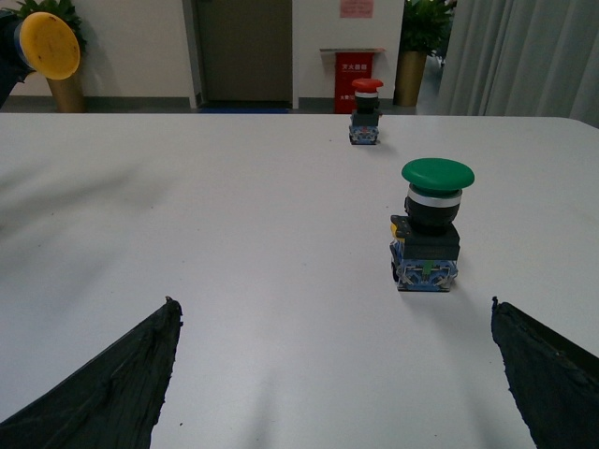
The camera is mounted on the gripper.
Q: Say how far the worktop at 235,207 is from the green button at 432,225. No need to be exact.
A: 188 millimeters
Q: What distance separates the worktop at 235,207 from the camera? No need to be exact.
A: 341 millimeters
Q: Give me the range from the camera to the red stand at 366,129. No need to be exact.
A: 469 millimeters
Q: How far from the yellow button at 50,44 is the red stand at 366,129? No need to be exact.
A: 336 millimeters
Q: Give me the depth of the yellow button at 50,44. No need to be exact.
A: 244 millimeters
